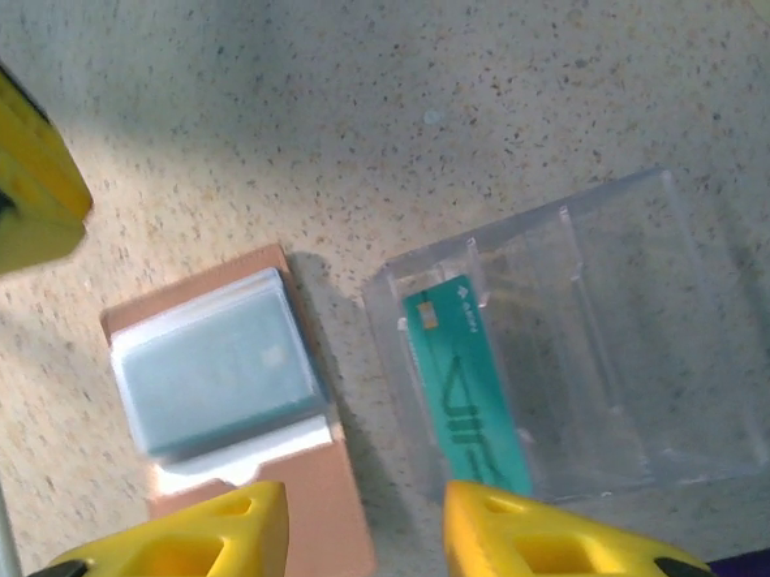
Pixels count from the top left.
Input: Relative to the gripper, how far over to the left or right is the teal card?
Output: To line the gripper up with the teal card, it needs to move 0.041 m to the right.
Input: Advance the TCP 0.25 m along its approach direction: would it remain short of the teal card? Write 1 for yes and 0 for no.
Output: 0
